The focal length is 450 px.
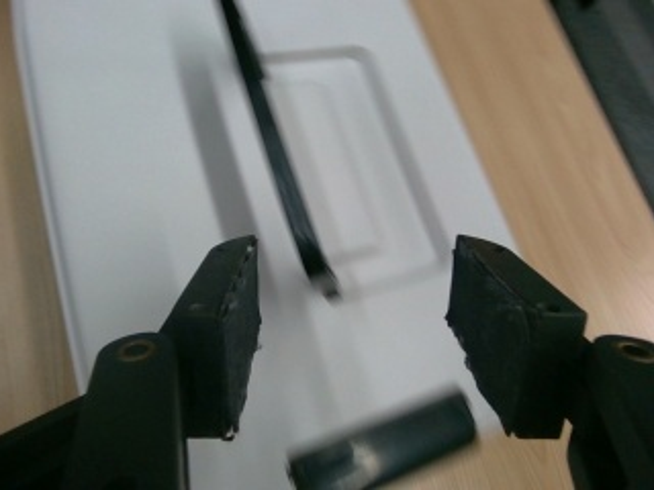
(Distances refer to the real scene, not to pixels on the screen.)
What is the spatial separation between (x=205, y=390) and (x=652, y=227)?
19.16 inches

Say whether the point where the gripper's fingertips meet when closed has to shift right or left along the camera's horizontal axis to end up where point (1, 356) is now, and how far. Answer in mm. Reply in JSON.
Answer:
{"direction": "left", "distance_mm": 197}

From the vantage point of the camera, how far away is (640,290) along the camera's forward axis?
1.308 ft

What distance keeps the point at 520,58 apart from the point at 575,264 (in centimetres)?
21.8

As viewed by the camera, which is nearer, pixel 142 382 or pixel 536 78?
pixel 142 382

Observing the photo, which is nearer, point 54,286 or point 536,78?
point 54,286

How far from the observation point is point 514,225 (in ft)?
1.262

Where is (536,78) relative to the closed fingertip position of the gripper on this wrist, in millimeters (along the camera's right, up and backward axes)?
(205, 175, -338)

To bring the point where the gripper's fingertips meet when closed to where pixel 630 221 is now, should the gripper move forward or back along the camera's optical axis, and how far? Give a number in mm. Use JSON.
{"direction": "forward", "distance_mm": 310}

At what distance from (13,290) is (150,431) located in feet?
0.897

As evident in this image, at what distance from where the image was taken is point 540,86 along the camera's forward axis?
0.448 m

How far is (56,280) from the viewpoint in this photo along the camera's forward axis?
27.3 centimetres

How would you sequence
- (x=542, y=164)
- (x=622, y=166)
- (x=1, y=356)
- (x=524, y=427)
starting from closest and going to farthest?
(x=524, y=427) → (x=1, y=356) → (x=542, y=164) → (x=622, y=166)

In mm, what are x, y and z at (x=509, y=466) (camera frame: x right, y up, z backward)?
(128, -156, -313)

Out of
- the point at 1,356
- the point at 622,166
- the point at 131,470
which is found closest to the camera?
the point at 131,470

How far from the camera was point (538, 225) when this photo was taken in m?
0.392

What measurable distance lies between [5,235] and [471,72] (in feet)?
1.337

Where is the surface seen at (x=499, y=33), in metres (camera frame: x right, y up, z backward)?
(0.177, 0.217, -0.457)

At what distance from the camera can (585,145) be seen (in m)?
0.438

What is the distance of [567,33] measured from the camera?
1508mm

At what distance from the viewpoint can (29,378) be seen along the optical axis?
0.833 feet

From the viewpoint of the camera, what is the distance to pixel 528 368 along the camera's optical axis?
74 millimetres

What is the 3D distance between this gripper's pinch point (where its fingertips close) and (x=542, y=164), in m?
0.369

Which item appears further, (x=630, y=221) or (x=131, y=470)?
(x=630, y=221)

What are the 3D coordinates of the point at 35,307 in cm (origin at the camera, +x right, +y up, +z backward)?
(-17.8, -3.8, -26.6)

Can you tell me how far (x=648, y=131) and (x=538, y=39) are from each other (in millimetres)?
1286

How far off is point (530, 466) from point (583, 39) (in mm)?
1647
